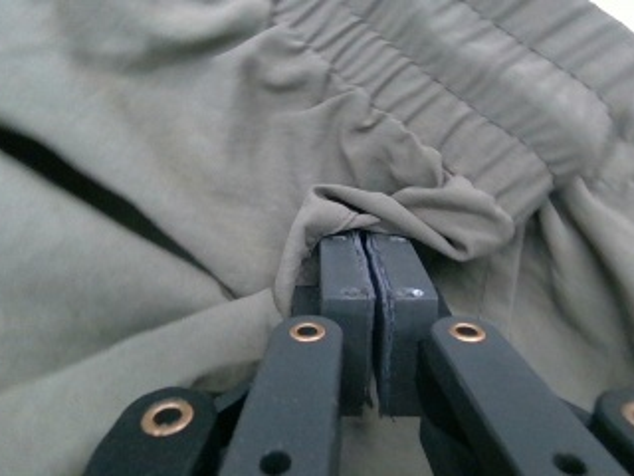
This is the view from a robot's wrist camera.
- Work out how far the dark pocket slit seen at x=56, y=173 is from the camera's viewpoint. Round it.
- Maybe 5in.
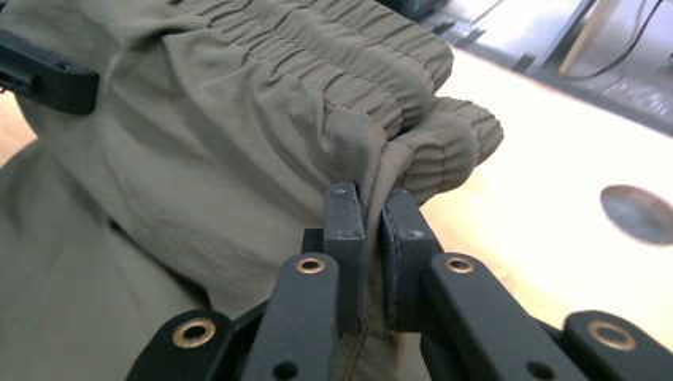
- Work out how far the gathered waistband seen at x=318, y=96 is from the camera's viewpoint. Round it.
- Maybe 5in.
